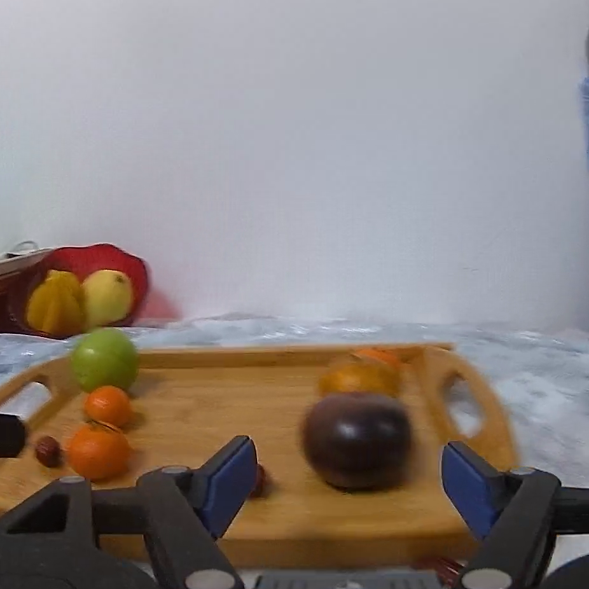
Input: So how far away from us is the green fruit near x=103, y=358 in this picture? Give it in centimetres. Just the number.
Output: 34.0
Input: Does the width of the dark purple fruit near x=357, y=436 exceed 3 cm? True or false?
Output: true
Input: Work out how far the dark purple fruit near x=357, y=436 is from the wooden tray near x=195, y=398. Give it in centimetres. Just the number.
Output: 18.3
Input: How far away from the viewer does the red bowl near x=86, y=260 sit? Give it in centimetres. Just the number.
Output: 66.4
